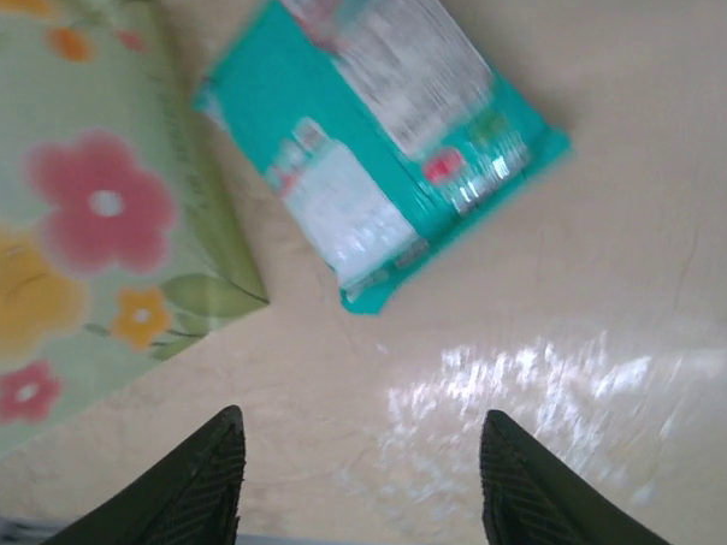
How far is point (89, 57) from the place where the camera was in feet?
0.711

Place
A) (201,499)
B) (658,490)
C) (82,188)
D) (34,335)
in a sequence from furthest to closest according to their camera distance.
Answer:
(658,490) → (82,188) → (34,335) → (201,499)

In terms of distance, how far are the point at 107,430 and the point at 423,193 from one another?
0.384 metres

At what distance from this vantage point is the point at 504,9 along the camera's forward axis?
203mm

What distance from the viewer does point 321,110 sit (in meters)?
0.217

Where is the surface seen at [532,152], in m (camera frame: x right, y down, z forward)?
(0.070, -0.049, 0.195)

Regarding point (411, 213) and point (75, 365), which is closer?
point (75, 365)

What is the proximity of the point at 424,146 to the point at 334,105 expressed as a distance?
46 millimetres

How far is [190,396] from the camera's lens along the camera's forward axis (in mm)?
365

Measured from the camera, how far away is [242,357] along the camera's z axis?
1.080 feet

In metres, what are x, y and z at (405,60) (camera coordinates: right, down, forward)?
(0.018, -0.091, 0.204)

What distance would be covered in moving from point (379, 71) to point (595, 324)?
15.3 centimetres

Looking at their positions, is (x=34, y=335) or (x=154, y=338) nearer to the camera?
(x=34, y=335)

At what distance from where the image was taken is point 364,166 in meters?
0.217

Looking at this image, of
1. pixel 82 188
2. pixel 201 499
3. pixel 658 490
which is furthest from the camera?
pixel 658 490

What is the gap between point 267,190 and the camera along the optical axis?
28.1 cm

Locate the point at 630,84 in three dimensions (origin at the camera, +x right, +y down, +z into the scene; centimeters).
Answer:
(10.8, -7.6, 19.2)

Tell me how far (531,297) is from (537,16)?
0.412 ft

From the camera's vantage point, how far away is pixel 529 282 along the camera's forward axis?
23.2 centimetres

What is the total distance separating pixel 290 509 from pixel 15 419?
0.237 meters

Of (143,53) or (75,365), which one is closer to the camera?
(75,365)

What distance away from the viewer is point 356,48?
0.685 ft

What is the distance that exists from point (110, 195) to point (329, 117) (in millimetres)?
104
